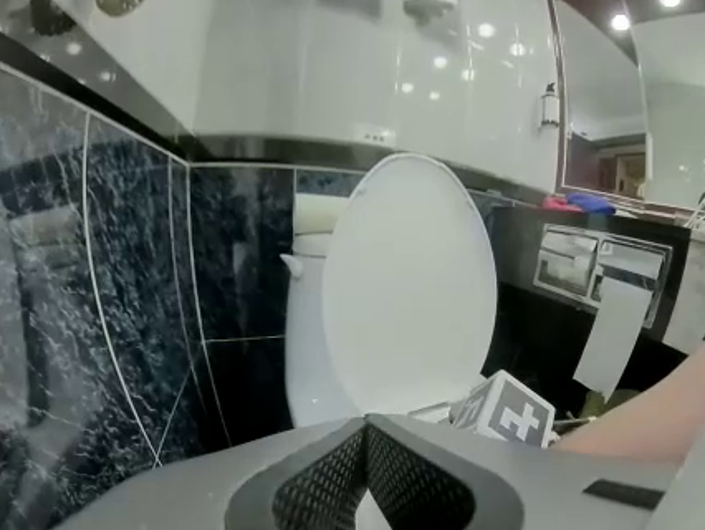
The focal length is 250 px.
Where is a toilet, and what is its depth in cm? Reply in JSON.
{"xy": [391, 308], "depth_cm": 40.1}
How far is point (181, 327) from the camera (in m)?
0.41
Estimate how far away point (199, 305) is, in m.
0.52
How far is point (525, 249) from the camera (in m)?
0.62
